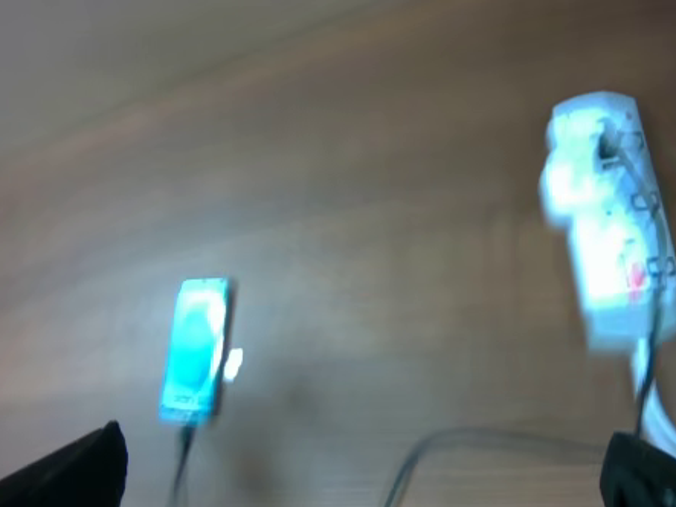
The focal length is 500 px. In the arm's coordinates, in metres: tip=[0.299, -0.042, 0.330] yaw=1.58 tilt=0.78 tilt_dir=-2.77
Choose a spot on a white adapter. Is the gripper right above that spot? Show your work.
White adapter: at (601, 196)
Where the gripper would land: (505, 430)
Offset right in the image ~ 0.088 m
Offset up in the image ~ 0.169 m
Image right, in the arm's axes = (cos(yaw), sin(yaw)) = (cos(1.58), sin(1.58)) = (-0.009, 1.000)
Image up, in the arm's axes = (-sin(yaw), cos(yaw)) = (-1.000, -0.009)
Move = offset right * image right + offset up * image up = 0.088 * (-0.009, 1.000) + 0.169 * (-1.000, -0.009) = (-0.170, 0.086) m
New position = tip + move = (0.299, -0.042) + (-0.170, 0.086) = (0.129, 0.044) m
Distance to move = sqrt((-0.170)**2 + 0.086**2) = 0.191 m
Lined up (within 0.02 m)? 0.191 >= 0.02, so no
